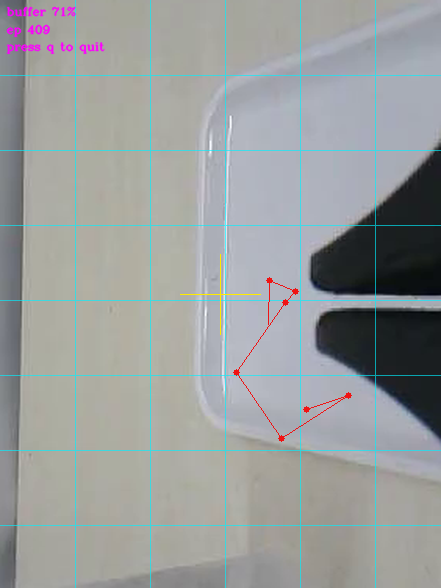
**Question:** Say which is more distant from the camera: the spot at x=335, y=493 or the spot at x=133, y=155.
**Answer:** spot at x=133, y=155

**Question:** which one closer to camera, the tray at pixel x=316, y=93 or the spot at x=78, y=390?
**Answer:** tray at pixel x=316, y=93

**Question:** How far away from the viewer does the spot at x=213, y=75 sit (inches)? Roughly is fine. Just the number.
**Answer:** 19

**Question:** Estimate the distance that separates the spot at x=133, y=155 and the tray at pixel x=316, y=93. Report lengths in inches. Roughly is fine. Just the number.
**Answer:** 7

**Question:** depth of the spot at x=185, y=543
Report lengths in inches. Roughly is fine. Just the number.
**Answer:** 19

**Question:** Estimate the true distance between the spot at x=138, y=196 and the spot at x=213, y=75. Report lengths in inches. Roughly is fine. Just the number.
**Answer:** 4

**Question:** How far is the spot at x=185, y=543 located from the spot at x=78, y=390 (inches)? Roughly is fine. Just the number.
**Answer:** 7

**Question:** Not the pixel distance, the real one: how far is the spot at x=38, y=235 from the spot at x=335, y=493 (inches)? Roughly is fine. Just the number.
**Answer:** 15

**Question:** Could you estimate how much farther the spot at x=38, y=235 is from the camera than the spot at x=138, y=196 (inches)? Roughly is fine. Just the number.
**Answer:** 5

